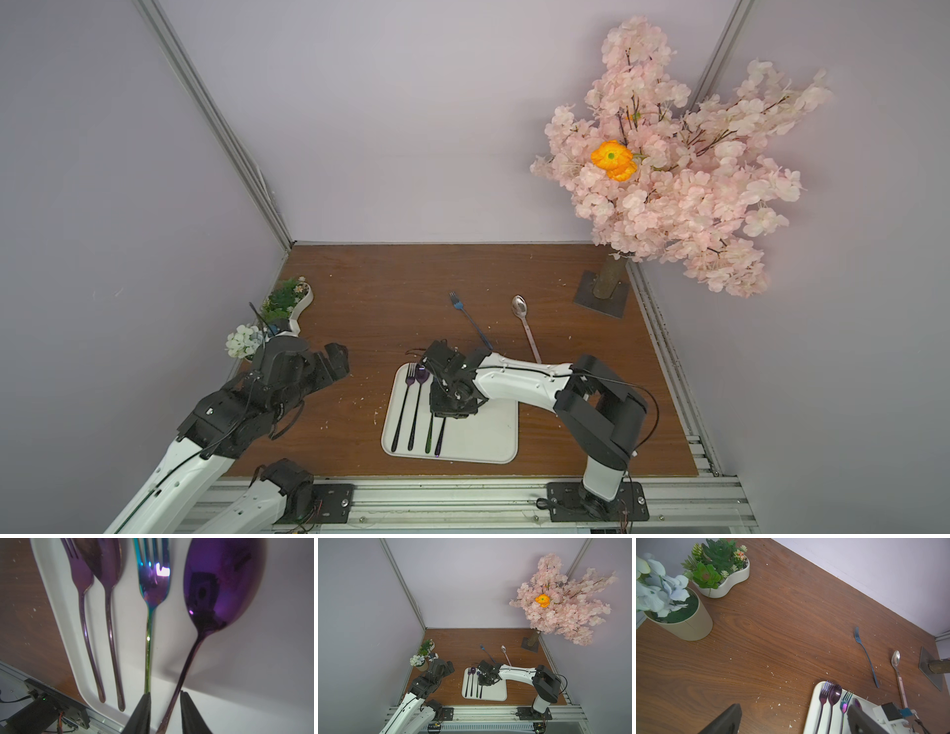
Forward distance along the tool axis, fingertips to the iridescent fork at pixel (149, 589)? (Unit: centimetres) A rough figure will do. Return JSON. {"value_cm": 2}
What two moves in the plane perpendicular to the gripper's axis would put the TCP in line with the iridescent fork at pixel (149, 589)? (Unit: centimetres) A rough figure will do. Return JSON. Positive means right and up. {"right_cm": -1, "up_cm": 8}
